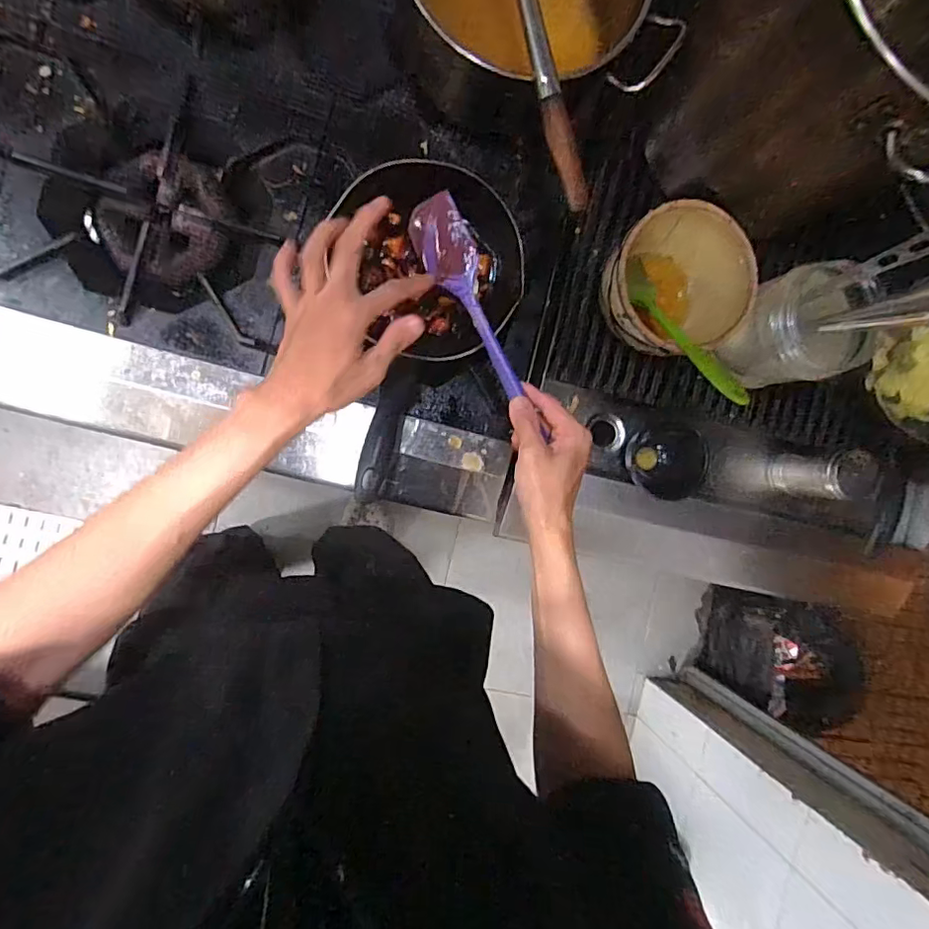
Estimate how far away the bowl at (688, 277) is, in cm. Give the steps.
Edge pixels: (601, 278), (758, 277)
True span ≈ 17.5 cm
Span in pixels = √((758 − 601)² + (278 − 277)²) = 157 px
Focal length ≈ 550 px
Depth = focal length × true span ÷ span in pixels = 550 × 17.5 ÷ 157 = 61.3 cm
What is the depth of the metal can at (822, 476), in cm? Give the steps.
Edge pixels: (767, 478), (879, 475)
True span ≈ 14.5 cm
Span in pixels = √((879 − 767)² + (478 − 475)²) = 112 px
Depth = focal length × true span ÷ span in pixels = 550 × 14.5 ÷ 112 = 71.2 cm
